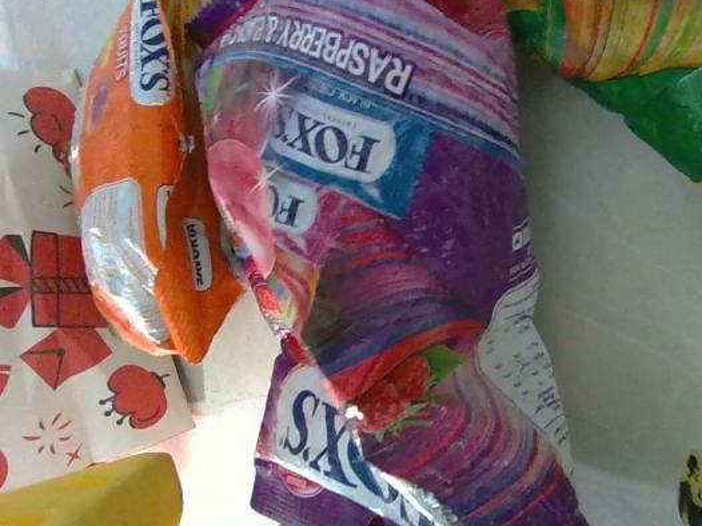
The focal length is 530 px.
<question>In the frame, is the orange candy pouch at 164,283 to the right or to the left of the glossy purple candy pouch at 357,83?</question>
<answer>left</answer>
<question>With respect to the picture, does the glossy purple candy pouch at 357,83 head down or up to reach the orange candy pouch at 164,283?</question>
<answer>down</answer>
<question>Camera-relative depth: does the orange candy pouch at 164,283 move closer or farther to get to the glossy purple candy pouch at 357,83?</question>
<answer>closer</answer>
